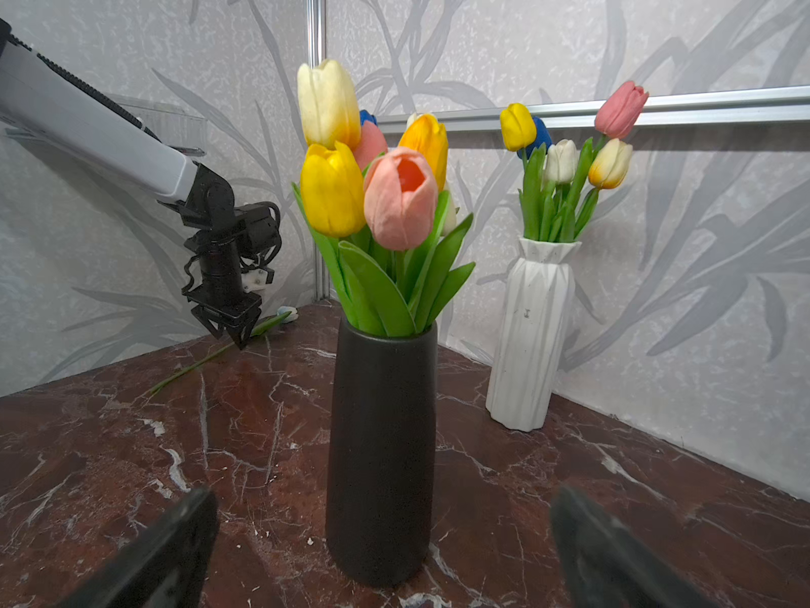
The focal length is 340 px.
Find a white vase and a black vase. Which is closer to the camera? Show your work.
White vase: at (539, 296), depth ≈ 40.9 cm
Black vase: at (384, 387), depth ≈ 22.9 cm
Compare the depths: 22.9 < 40.9
Answer: black vase
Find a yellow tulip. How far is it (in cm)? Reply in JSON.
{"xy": [330, 184], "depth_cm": 16.9}
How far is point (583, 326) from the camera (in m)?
0.548
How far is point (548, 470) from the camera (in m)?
0.412
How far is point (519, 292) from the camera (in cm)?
42.7
